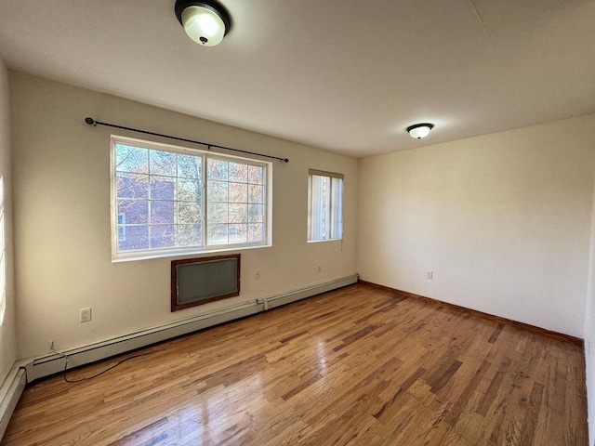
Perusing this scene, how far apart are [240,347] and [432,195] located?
11.0 ft

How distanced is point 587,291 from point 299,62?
11.7 ft

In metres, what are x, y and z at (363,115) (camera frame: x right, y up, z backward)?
(0.70, 1.14, -2.54)

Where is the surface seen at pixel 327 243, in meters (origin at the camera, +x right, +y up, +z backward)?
(0.52, -0.36, -4.11)

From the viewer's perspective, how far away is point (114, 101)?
217 centimetres

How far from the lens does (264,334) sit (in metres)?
2.63

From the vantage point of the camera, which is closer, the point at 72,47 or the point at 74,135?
the point at 72,47

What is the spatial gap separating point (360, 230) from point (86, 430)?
420 cm

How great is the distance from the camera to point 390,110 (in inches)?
93.7

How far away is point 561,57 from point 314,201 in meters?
2.92

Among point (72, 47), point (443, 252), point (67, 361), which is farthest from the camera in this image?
point (443, 252)

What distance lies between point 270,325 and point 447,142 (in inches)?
138

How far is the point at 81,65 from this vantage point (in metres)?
1.71

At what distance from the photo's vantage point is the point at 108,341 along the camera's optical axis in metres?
2.15

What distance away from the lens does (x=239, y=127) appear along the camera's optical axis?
2959 mm

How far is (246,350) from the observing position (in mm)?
2330

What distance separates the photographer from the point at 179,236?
265 cm

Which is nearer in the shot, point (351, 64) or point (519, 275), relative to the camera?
point (351, 64)

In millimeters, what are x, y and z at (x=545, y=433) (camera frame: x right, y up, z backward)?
(1543, -1311, -1486)

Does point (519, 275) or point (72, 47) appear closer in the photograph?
point (72, 47)

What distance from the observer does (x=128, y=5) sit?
47.1 inches

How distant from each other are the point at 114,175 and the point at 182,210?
0.67m

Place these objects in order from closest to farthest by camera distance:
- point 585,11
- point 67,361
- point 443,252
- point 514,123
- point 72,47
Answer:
point 585,11, point 72,47, point 67,361, point 514,123, point 443,252
